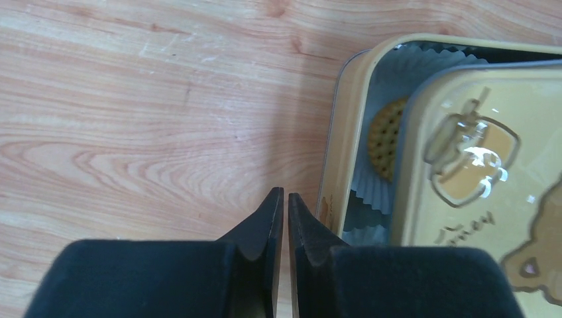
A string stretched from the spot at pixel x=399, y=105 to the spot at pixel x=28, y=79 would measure 8 in.
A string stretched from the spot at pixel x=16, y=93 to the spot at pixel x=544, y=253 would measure 11 in.
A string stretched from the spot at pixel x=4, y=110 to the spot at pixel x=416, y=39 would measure 9 in.
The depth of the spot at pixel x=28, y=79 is 6 in.
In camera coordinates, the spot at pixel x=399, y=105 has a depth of 6 in.
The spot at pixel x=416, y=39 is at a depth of 6 in.
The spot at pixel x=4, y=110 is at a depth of 6 in.
